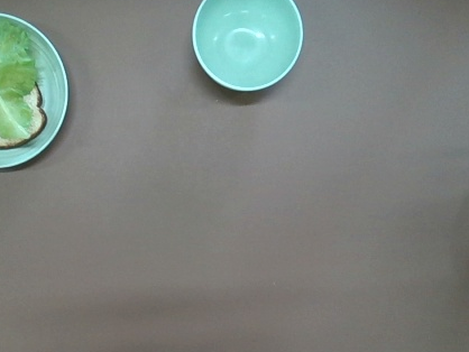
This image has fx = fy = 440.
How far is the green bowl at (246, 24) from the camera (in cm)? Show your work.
True span ≈ 13.5 cm
Opposite edges: (192, 33), (302, 33)
Span in the image = 302 - 192 = 110 px
Distance = focal length × true span / span in the image = 440 × 13.5 / 110 = 54.0 cm
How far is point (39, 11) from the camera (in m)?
0.579
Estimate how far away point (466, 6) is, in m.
0.571
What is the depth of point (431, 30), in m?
0.575
